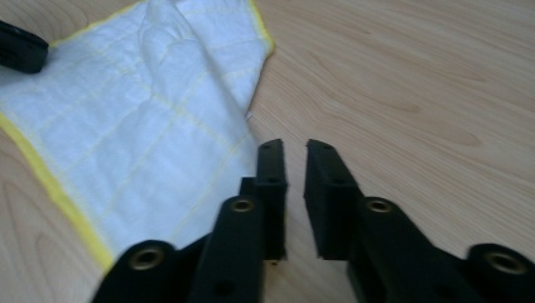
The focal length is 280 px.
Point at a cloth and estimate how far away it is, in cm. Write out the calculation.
Pixel: (123, 123)
Opposite edges: (42, 181), (259, 76)
Size in the image = √((259 − 42)² + (181 − 76)²) = 241 px
Real size ≈ 16.3 cm
Distance = focal length × real size / size in the image = 280 × 16.3 / 241 = 18.9 cm
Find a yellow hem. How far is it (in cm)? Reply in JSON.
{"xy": [99, 251], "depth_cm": 14.6}
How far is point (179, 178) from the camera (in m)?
0.168
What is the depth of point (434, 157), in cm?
17.4
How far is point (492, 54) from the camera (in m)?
0.227
